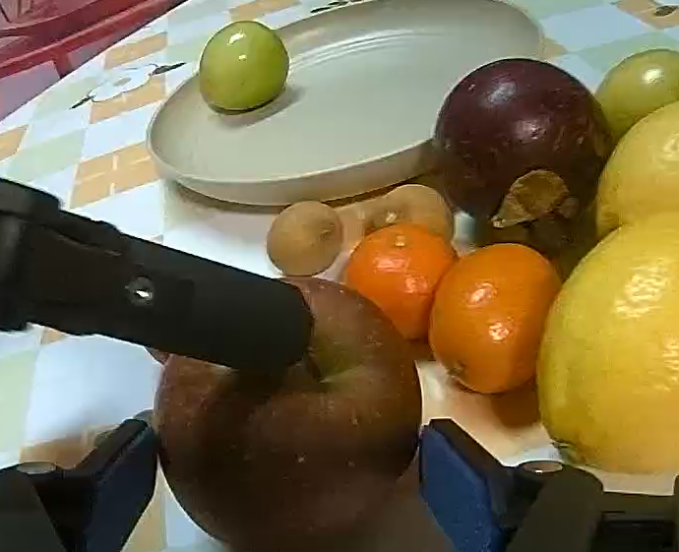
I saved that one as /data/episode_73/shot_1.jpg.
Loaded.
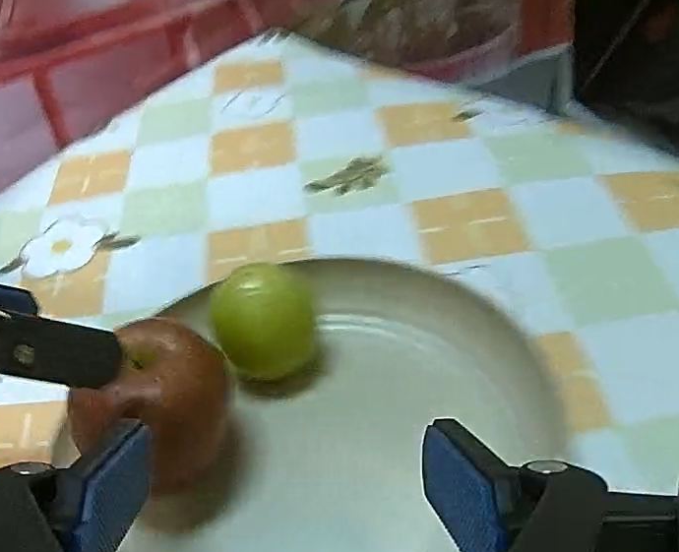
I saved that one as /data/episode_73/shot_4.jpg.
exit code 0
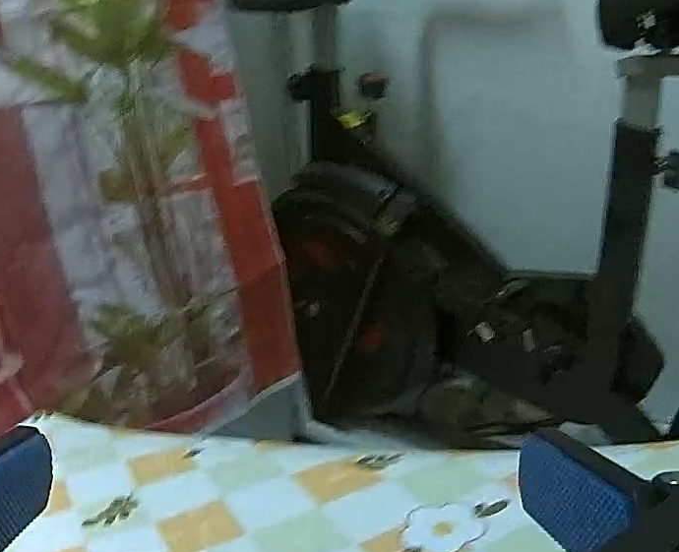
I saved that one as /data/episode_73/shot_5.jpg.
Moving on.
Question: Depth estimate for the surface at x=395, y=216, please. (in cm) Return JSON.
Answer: {"value_cm": 118.7}

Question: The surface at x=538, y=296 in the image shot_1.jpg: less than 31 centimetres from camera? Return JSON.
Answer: {"value": true}

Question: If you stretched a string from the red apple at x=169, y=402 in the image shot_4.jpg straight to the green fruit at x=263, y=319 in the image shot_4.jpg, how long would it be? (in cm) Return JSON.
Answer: {"value_cm": 5.4}

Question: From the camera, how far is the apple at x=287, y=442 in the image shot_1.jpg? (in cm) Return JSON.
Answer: {"value_cm": 12.7}

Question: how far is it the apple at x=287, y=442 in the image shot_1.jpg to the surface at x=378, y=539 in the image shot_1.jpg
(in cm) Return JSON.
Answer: {"value_cm": 5.9}

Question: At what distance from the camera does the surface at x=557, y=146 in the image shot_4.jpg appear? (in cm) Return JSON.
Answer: {"value_cm": 40.9}

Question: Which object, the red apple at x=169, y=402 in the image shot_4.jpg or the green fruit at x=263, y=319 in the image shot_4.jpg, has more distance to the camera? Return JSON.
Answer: {"value": "green fruit"}

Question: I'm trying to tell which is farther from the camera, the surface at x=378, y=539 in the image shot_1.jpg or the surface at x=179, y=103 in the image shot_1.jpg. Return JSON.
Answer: {"value": "surface at x=179, y=103 in the image shot_1.jpg"}

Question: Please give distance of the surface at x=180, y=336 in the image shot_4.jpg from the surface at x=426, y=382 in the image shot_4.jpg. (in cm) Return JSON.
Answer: {"value_cm": 9.6}

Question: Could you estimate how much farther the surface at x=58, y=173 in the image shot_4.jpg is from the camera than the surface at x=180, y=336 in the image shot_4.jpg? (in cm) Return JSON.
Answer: {"value_cm": 20.5}

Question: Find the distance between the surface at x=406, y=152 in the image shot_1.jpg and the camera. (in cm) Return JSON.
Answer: {"value_cm": 26.2}

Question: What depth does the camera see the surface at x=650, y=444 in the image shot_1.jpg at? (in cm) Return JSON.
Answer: {"value_cm": 14.1}

